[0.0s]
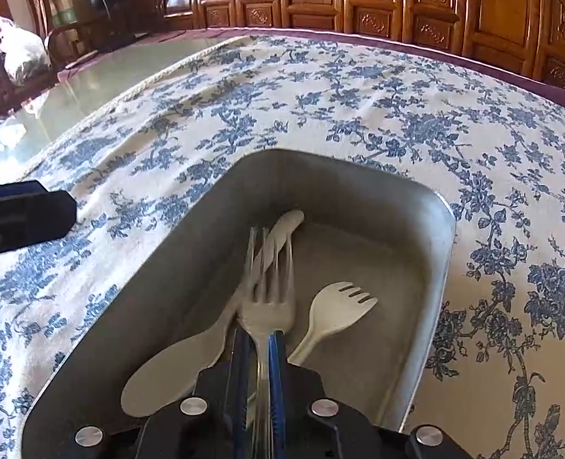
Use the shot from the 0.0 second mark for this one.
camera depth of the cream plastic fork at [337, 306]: 16 cm
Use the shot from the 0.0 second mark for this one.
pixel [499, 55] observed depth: 86 cm
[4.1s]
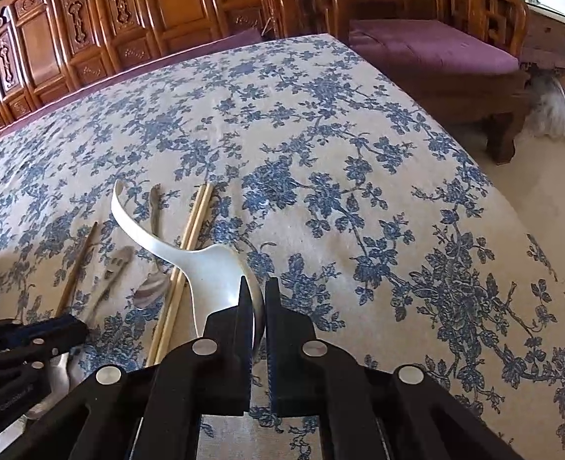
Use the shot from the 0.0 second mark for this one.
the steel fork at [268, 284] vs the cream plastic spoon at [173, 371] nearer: the cream plastic spoon
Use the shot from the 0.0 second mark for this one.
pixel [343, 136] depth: 31 cm
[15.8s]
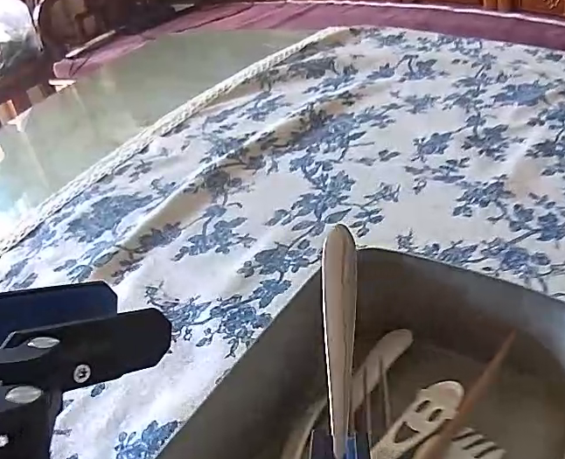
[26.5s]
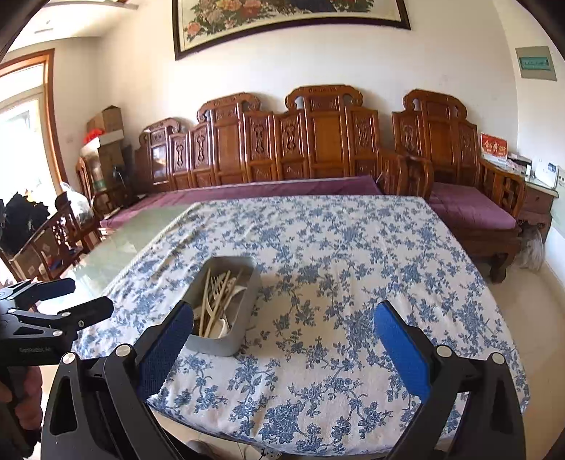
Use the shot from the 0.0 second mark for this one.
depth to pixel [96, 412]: 12 cm
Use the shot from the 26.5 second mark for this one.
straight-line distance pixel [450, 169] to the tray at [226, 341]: 165 cm
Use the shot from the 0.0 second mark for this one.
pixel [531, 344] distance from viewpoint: 15 cm
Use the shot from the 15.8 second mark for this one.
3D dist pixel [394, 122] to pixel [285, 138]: 9 cm
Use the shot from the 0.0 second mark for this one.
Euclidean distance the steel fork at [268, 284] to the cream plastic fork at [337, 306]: 4 cm
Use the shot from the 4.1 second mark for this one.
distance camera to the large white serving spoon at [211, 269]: 15 cm
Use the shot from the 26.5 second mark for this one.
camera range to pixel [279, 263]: 53 cm
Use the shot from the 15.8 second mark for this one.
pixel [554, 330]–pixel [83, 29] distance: 180 cm
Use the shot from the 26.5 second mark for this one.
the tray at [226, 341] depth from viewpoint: 30 cm
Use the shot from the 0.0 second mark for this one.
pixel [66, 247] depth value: 23 cm
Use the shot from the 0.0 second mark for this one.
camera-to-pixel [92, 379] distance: 12 cm
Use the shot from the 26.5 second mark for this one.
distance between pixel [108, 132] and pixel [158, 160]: 71 cm
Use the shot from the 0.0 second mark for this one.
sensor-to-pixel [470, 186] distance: 25 cm
